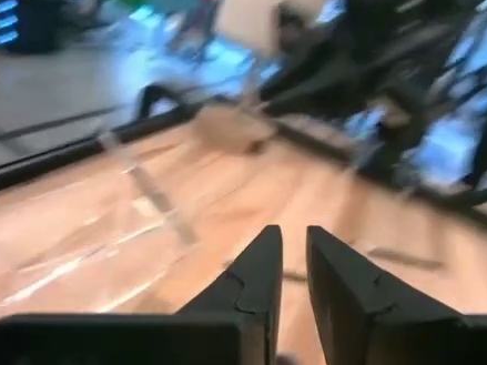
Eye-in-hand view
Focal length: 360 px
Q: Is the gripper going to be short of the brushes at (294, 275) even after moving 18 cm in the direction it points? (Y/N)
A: Y
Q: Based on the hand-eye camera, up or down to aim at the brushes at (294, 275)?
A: down
